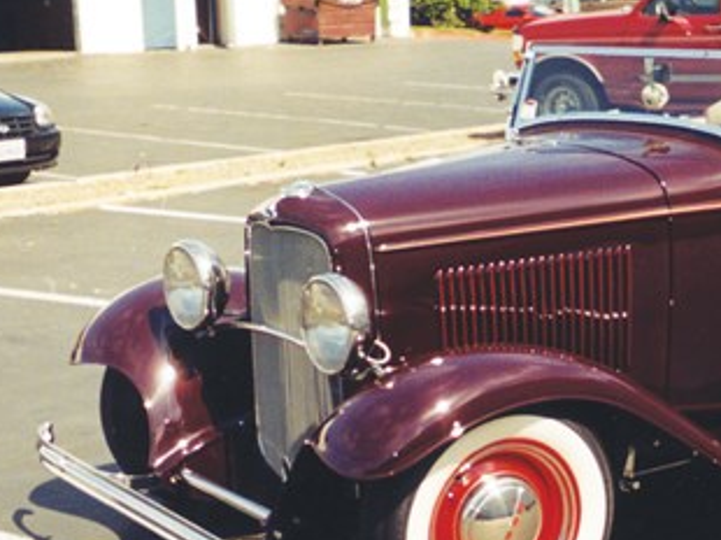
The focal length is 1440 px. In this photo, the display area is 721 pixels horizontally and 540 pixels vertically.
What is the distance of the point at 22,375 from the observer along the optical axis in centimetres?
684

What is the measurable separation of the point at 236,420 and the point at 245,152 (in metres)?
10.00

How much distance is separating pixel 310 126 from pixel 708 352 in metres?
12.7

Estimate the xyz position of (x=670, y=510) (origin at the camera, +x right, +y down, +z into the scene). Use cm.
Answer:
(106, 82, 486)

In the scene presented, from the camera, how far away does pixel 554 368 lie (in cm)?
391

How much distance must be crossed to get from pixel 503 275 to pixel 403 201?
1.18 ft

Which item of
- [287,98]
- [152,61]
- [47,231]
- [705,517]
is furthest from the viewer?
[152,61]

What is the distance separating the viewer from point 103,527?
5.00 m

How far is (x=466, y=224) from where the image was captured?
13.5ft

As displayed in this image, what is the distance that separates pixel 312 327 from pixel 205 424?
36.4 inches

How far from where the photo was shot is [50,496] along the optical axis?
528cm

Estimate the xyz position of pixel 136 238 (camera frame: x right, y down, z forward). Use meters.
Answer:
(-1.51, -0.21, 10.02)

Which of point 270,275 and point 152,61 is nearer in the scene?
point 270,275

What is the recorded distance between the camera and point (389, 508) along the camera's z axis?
3753 millimetres

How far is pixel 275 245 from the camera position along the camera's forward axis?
4361 mm

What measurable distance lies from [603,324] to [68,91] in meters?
19.0

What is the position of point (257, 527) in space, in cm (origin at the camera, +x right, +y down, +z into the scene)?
(-32, 81, 463)

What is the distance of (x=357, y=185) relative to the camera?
4.33m

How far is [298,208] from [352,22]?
30.8 m

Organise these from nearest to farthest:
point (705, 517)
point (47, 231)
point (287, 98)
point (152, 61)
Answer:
point (705, 517) < point (47, 231) < point (287, 98) < point (152, 61)

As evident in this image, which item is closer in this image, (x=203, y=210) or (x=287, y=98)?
(x=203, y=210)

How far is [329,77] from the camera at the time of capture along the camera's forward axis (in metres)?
24.2

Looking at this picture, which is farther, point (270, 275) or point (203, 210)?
point (203, 210)
